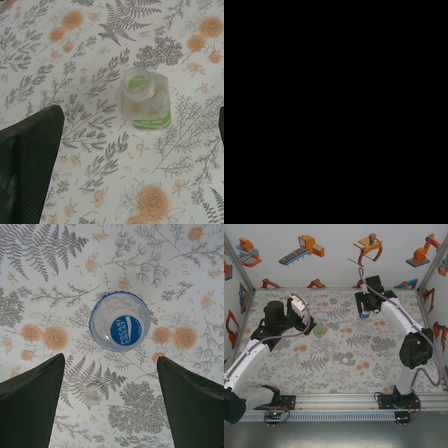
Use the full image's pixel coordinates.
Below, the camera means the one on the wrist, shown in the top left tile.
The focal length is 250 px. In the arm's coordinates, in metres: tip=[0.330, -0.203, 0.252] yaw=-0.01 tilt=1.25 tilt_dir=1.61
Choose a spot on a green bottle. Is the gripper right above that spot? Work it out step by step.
Green bottle: pixel (143, 100)
Going straight down, the gripper lands at: (165, 152)
Gap right in the image ~ -0.012 m
Gap up in the image ~ 0.037 m
Image right, in the arm's axes = (cos(yaw), sin(yaw)) = (cos(-0.01), sin(-0.01)) = (1.000, -0.010)
Image up, in the arm's axes = (-sin(yaw), cos(yaw)) = (0.010, 1.000)
Move = gap right * image right + gap up * image up = -0.012 * (1.000, -0.010) + 0.037 * (0.010, 1.000) = (-0.012, 0.037) m
New position = tip + move = (0.330, -0.203) + (-0.012, 0.037) = (0.318, -0.166) m
Length of the move = sqrt((-0.012)**2 + 0.037**2) = 0.039 m
Lined up (within 0.02 m)? 0.039 >= 0.02, so no
